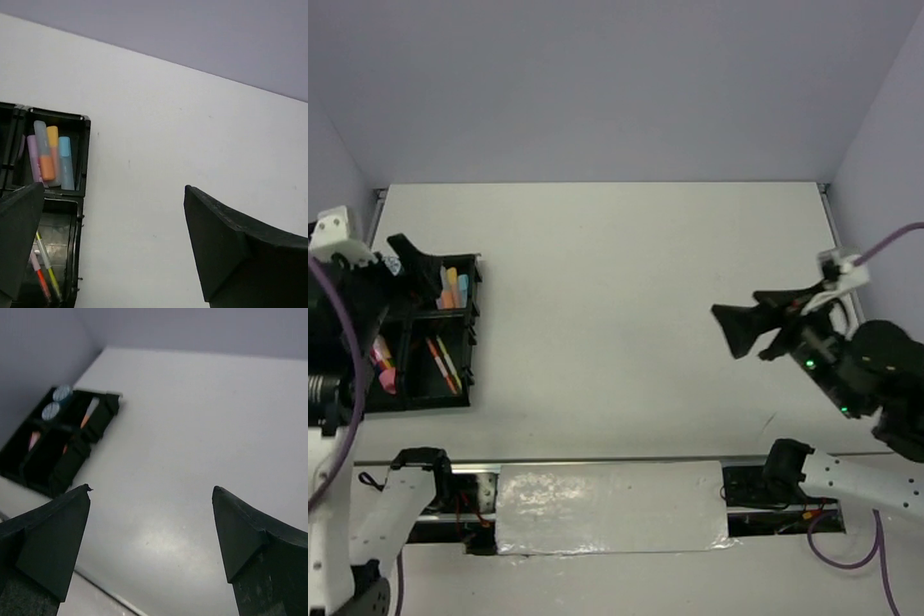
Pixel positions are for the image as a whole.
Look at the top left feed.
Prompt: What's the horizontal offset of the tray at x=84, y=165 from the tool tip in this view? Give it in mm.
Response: 58 mm to the left

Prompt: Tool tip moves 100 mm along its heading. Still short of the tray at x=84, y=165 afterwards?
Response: yes

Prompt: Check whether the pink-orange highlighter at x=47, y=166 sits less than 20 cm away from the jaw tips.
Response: no

